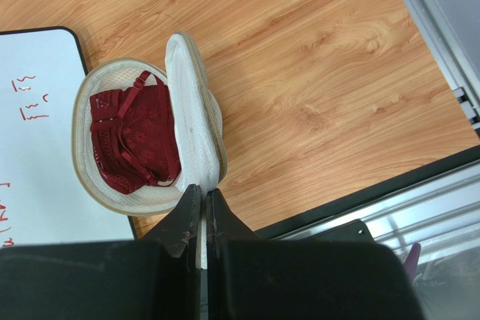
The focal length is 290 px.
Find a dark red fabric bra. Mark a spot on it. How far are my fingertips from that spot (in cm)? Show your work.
Where the fingertips would meet: at (204, 192), depth ≈ 14.9 cm
Dark red fabric bra: at (135, 149), depth ≈ 33.8 cm
Forward = object depth - fingertip depth = 33.8 - 14.9 = 18.9 cm
Right of the fingertips ≈ -8.2 cm
Down from the fingertips ≈ -2.8 cm
Total distance = √(forward² + right² + down²) = √(18.9² + (-8.2)² + (-2.8)²) = 20.8 cm
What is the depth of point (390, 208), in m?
0.367
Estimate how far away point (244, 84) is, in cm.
41.3
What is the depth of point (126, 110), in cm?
33.0
